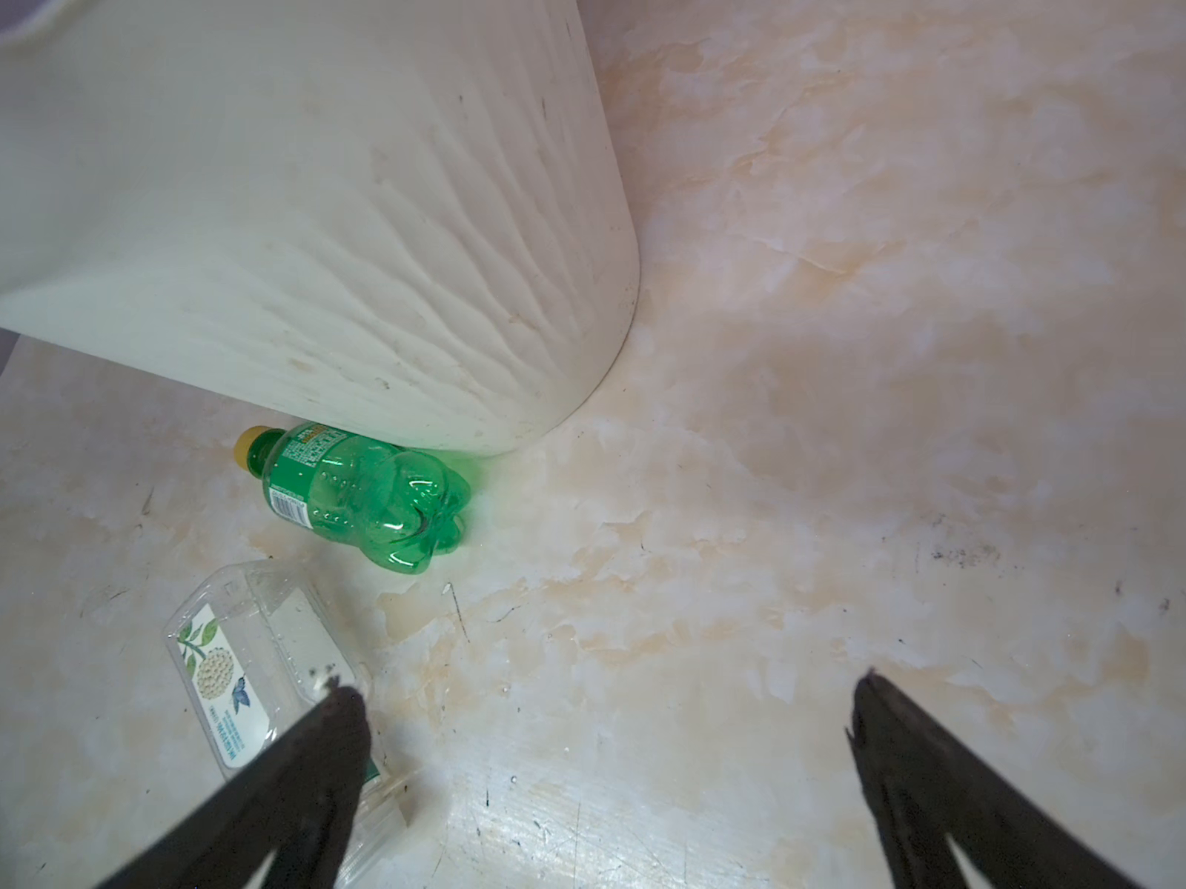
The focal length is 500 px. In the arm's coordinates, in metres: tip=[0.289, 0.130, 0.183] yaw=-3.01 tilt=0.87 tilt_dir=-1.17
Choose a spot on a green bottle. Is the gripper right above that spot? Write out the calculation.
Green bottle: pixel (373, 495)
Where the gripper would land: (708, 654)
Error right in the picture ≈ -0.165 m
Error up in the picture ≈ 0.076 m
Picture right, in the arm's axes = (cos(yaw), sin(yaw)) = (cos(-3.01), sin(-3.01)) = (-0.991, -0.131)
Picture up, in the arm's axes = (-sin(yaw), cos(yaw)) = (0.131, -0.991)
Move = error right × picture right + error up × picture up = -0.165 × (-0.991, -0.131) + 0.076 × (0.131, -0.991) = (0.173, -0.054) m
New position = tip + move = (0.289, 0.130) + (0.173, -0.054) = (0.462, 0.076) m
Length of the move = √(0.173² + (-0.054)²) = 0.181 m
Lined up (within 0.02 m)? 0.181 ≥ 0.02, so no
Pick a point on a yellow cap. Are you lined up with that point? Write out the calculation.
Yellow cap: pixel (245, 439)
Where the gripper would land: (708, 654)
Error right in the picture ≈ -0.275 m
Error up in the picture ≈ 0.119 m
Picture right, in the arm's axes = (cos(yaw), sin(yaw)) = (cos(-3.01), sin(-3.01)) = (-0.991, -0.131)
Picture up, in the arm's axes = (-sin(yaw), cos(yaw)) = (0.131, -0.991)
Move = error right × picture right + error up × picture up = -0.275 × (-0.991, -0.131) + 0.119 × (0.131, -0.991) = (0.288, -0.082) m
New position = tip + move = (0.289, 0.130) + (0.288, -0.082) = (0.577, 0.048) m
Length of the move = √(0.288² + (-0.082)²) = 0.299 m
Lined up (within 0.02 m)? 0.299 ≥ 0.02, so no
